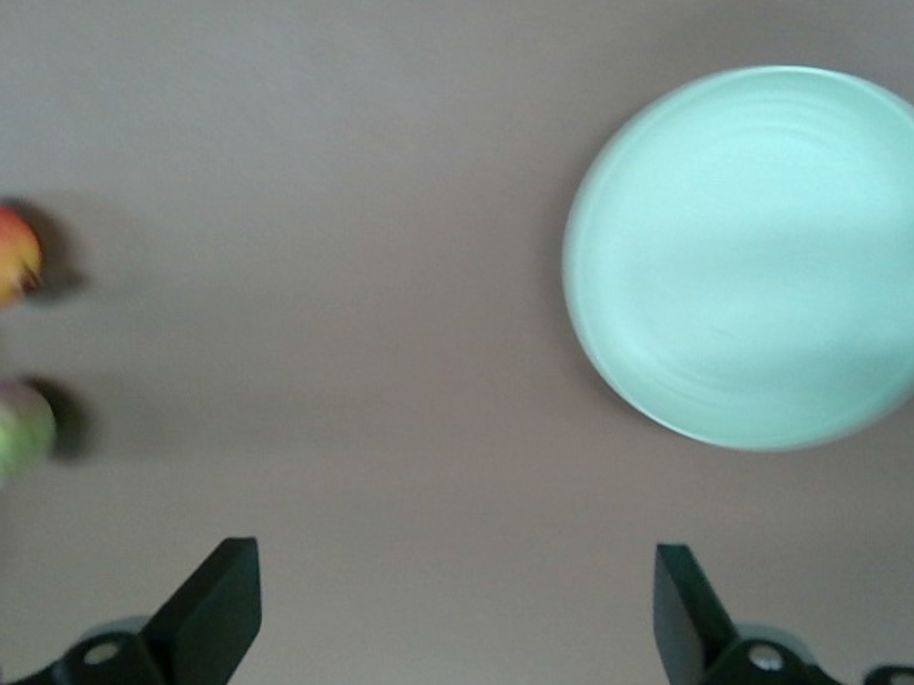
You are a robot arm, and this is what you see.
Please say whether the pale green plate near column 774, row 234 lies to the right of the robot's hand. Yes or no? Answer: Yes
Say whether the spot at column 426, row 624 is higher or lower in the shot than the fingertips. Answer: The spot at column 426, row 624 is lower in the shot.
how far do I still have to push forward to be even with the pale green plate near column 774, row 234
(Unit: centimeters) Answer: Something like 25.2 centimeters.
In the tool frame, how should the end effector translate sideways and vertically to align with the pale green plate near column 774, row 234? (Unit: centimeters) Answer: In gripper coordinates, pointing the fingers straight at the pale green plate near column 774, row 234 calls for a shift of 17.5 centimeters to the right and 7.7 centimeters up.
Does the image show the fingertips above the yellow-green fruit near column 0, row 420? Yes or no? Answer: No.
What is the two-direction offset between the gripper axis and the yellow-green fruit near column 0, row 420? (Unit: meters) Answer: Move 0.332 meters to the left and 0.048 meters down.
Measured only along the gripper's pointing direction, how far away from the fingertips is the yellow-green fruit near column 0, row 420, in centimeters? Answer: 28.9 centimeters ahead.
